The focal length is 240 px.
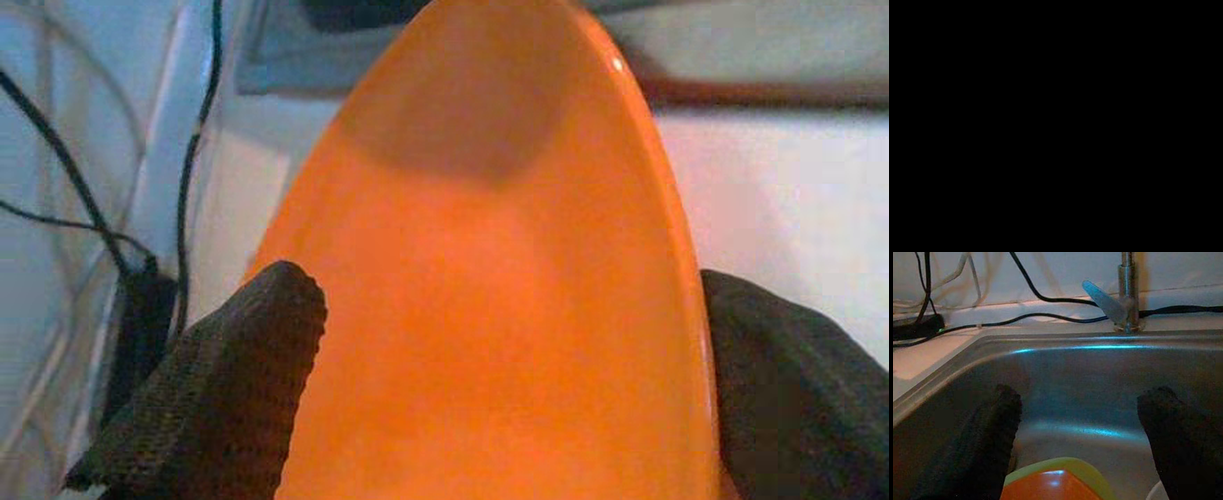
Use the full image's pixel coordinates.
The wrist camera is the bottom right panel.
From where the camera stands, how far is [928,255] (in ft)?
1.191

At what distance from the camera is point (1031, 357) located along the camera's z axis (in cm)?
37.4

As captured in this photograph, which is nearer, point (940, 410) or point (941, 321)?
point (940, 410)

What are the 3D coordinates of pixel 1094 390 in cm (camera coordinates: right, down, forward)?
(5.7, 2.3, 36.5)

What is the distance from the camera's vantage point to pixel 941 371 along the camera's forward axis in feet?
1.172

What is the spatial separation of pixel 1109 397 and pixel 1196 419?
11.60 inches

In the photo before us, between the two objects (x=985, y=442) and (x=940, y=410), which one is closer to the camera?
(x=985, y=442)

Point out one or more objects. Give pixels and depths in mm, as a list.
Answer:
- faucet [1127,281]: 312 mm

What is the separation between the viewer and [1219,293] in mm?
316

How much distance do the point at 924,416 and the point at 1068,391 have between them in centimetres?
20.8

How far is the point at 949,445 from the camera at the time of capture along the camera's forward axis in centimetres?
6.3

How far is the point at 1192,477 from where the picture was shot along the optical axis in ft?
0.212

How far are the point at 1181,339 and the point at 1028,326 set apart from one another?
25.9 cm

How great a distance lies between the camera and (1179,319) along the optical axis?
334 millimetres

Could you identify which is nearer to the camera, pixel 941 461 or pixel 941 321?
pixel 941 461

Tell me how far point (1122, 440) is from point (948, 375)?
0.941ft

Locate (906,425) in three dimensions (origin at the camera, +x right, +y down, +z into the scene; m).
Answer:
(-0.182, 0.060, 0.285)

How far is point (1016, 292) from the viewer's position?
43.6cm
